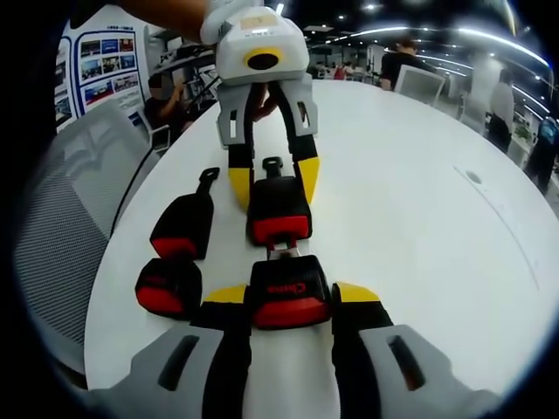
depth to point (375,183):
8 inches
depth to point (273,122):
16 inches
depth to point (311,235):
6 inches
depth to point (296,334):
4 inches
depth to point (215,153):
12 inches
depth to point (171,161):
12 inches
